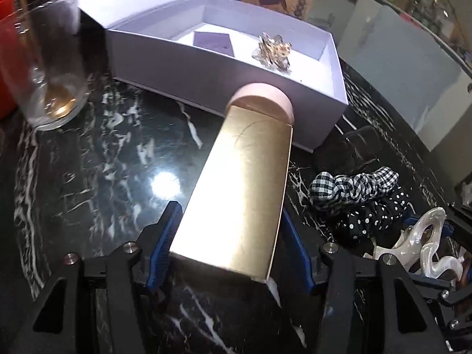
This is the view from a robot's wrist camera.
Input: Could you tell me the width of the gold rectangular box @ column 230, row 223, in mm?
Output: My estimate is 42 millimeters.
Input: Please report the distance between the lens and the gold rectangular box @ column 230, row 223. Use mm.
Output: It's roughly 88 millimeters from the lens.
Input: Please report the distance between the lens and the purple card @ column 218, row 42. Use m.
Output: Roughly 0.240 meters from the viewpoint.
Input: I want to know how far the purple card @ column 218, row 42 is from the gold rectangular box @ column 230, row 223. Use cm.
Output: That's roughly 22.5 centimeters.
